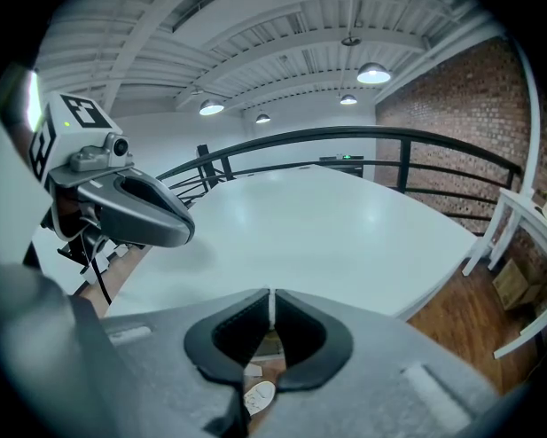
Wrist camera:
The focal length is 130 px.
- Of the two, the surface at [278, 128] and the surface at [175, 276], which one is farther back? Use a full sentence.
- Between the surface at [278, 128] and the surface at [175, 276], the object deeper in the scene is the surface at [278, 128].
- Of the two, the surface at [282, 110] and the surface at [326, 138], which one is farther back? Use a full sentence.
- Between the surface at [282, 110] and the surface at [326, 138], the object deeper in the scene is the surface at [282, 110].
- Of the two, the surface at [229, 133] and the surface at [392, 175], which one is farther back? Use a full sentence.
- Between the surface at [229, 133] and the surface at [392, 175], the object deeper in the scene is the surface at [229, 133].
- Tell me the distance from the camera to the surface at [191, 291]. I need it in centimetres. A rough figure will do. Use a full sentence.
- The surface at [191, 291] appears at a camera distance of 14 cm.
